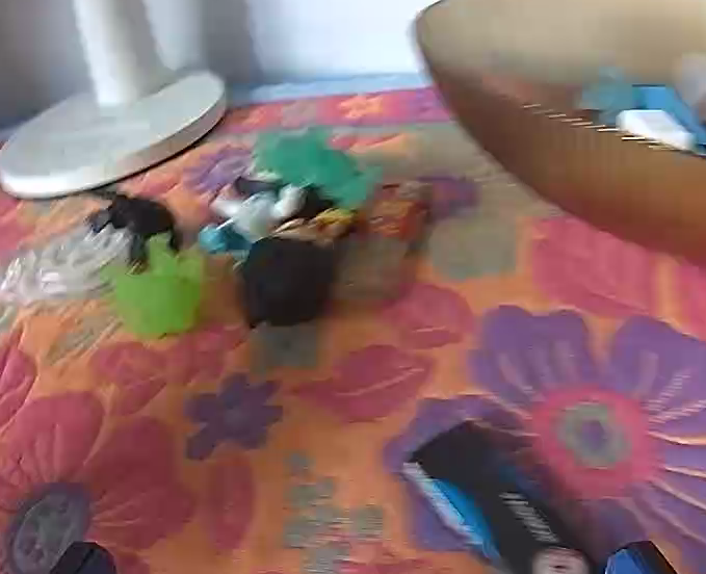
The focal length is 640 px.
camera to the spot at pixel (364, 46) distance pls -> 45.5 centimeters.
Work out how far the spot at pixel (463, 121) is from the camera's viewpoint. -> 23.5 centimeters.
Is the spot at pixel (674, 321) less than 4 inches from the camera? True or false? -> False.
